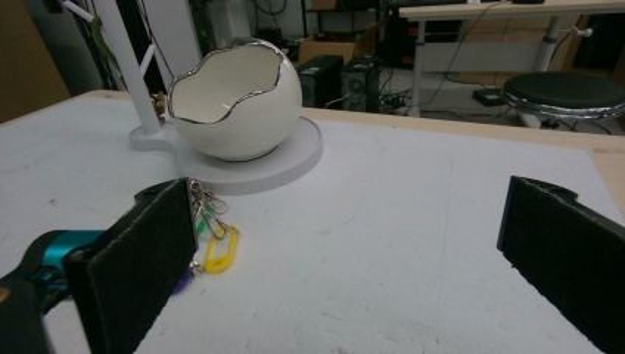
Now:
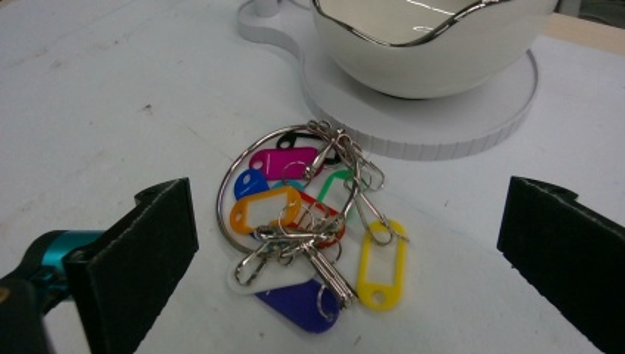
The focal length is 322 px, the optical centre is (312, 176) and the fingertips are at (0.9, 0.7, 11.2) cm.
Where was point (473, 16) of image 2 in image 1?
[250, 100]
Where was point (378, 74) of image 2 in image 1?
[216, 145]
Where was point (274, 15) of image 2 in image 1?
[158, 132]
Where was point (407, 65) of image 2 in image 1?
[228, 133]
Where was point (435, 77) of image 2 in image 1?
[245, 137]
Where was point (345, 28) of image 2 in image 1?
[188, 122]
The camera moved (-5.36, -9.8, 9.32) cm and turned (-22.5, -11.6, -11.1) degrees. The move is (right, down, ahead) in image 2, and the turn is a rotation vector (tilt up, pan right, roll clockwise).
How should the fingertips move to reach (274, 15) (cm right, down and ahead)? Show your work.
Same point in image 1: (158, 132)
Lens distortion: small
Without the rotation = (158, 132) rotated by (22.5, 11.6, 11.1) degrees = (240, -29)
Shift in y = -29 - 15 = -44 px
Pixels from centre = -29 - 176 = -205 px
Depth = (focal length * move down - pixels from centre * move ahead) / shift = (322 * (-9.8) - (-205) * 9.32) / (-44) = (-3155.6 - (-1910.6)) / (-44) = -1245 / (-44) = 28.3 cm
Right of the camera = (x - centre x) * depth / focal length = (274 - 312) * 28.3 / 322 = -3.3 cm
Down from the camera = (y - centre y) * depth / focal length = (15 - 176) * 28.3 / 322 = -14.2 cm
From the fingertips = (right, down, depth) - fingertips = (-3.3, -14.2, 28.3) - (0.9, 0.7, 11.2) = (-4.2, -14.9, 17.1) cm
Would the fingertips close on that exact spot? no
